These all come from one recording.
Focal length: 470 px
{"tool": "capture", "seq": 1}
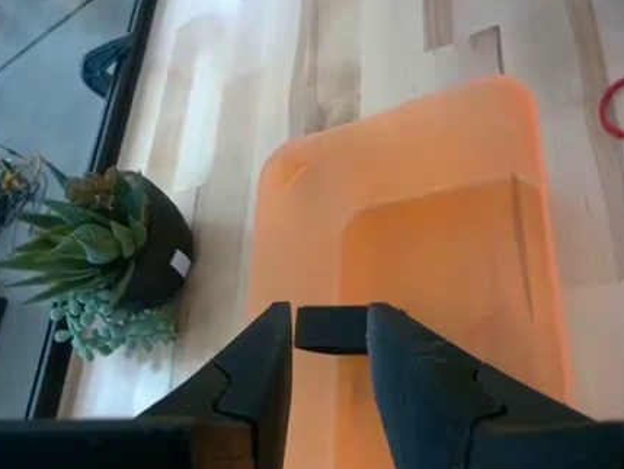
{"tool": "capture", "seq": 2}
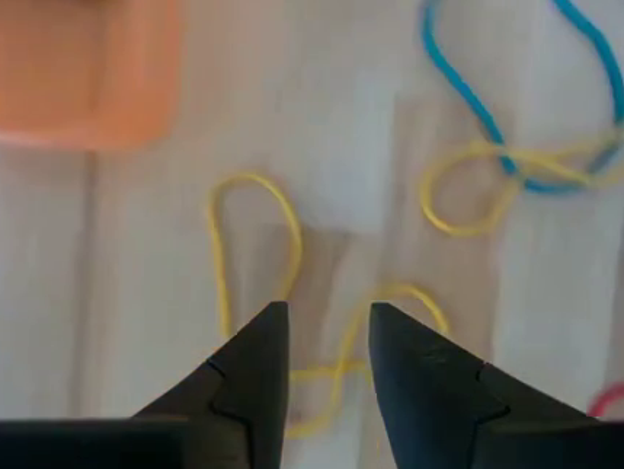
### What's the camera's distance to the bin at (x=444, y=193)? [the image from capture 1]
0.25 m

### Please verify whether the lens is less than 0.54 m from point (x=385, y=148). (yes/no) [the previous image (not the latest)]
Yes

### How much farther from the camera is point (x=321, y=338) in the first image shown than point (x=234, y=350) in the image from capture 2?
0.14 m

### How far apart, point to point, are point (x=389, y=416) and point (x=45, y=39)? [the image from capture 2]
0.15 m

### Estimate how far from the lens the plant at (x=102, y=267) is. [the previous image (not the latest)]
0.27 m

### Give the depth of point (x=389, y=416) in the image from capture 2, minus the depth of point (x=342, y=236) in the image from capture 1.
-0.18 m

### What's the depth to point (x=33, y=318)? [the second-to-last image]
2.11 m

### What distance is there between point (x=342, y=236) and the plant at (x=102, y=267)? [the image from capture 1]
0.14 m

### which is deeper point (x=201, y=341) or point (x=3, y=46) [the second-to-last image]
Point (x=3, y=46)

